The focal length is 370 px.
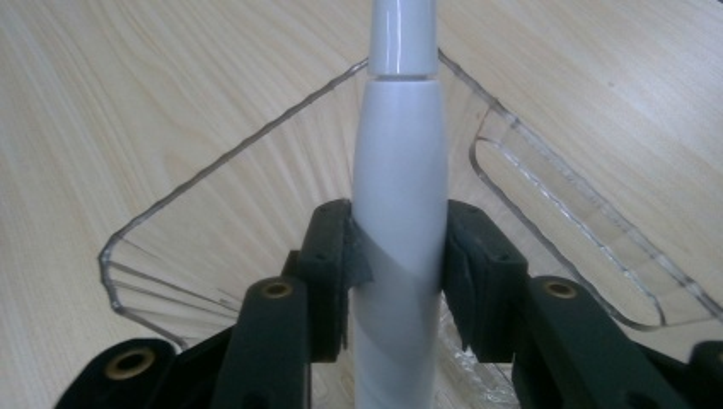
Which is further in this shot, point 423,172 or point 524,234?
point 524,234

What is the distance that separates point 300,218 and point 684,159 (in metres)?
0.211

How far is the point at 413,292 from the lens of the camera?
0.087 meters

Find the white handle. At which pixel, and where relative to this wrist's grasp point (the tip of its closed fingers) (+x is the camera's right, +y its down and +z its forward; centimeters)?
(398, 154), offset (-0.1, -1.9, -3.2)

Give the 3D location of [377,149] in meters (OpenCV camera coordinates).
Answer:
(0.004, -0.013, 0.083)

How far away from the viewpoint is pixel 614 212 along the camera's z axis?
0.191 m

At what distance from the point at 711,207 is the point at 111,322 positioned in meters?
0.308

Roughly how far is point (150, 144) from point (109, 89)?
2.28 inches

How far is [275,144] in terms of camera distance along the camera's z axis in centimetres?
21.5

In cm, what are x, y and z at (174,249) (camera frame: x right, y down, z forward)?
(-9.7, 2.3, 19.3)

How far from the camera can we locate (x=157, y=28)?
259 mm

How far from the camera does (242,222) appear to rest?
0.197 m

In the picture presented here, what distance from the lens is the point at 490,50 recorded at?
237 mm

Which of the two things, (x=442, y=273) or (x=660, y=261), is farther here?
(x=660, y=261)

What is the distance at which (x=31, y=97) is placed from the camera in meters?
0.240

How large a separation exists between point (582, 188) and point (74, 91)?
0.316m

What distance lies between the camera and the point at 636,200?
193 mm
